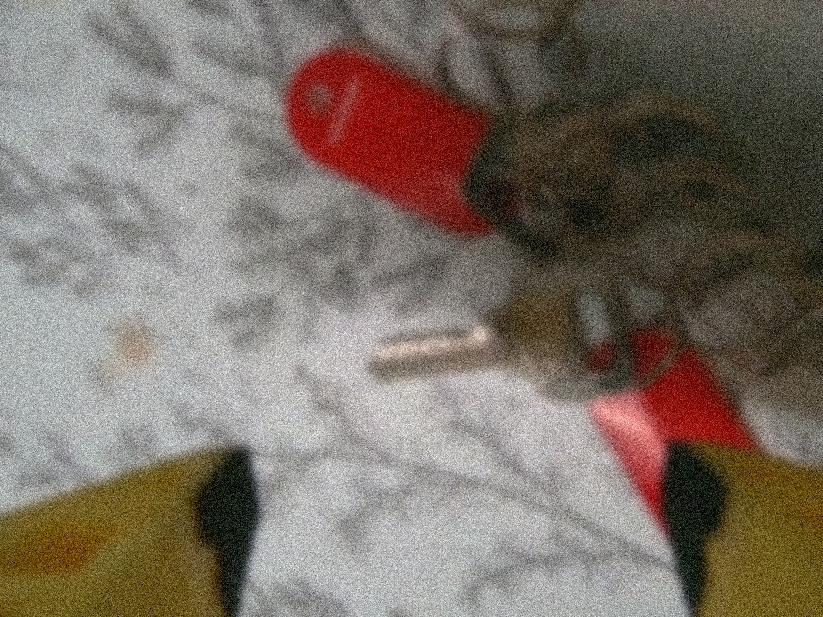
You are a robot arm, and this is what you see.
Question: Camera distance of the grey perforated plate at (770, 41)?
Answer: approximately 0.095 metres

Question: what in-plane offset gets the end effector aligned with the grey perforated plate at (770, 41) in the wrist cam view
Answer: 0.048 metres to the right / 0.058 metres up

